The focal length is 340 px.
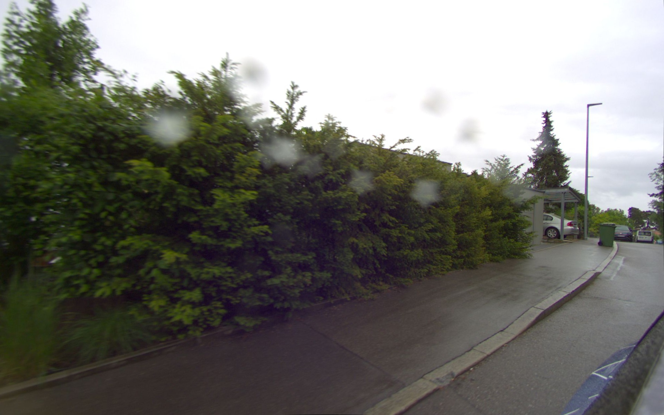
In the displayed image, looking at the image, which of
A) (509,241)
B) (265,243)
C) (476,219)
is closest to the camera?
(265,243)

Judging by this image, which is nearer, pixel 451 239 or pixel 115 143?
pixel 115 143

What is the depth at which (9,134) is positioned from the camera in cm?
327

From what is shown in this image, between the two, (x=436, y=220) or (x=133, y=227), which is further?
(x=436, y=220)

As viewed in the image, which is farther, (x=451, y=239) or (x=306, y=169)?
(x=451, y=239)

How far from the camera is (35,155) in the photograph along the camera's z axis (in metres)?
3.18

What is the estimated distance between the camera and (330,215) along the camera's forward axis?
4.55 meters

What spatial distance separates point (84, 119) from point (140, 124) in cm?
46

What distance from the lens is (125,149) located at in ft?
11.3

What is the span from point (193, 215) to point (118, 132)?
1.08 m

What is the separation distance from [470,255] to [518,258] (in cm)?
277

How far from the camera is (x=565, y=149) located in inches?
948

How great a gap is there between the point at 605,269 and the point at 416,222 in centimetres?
598

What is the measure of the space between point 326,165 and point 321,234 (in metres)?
0.96

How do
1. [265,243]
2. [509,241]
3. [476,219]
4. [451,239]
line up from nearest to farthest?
[265,243] → [451,239] → [476,219] → [509,241]

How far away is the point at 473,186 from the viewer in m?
8.39

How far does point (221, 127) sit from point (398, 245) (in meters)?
3.72

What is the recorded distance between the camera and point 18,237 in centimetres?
367

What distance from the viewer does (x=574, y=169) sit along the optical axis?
2412 cm

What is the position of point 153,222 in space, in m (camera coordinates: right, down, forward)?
(-1.80, 0.19, 3.56)

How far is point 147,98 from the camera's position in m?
3.76

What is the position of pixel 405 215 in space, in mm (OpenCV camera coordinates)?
(1401, 206, 6137)

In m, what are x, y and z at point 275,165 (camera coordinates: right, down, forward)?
(-0.64, -0.45, 4.22)
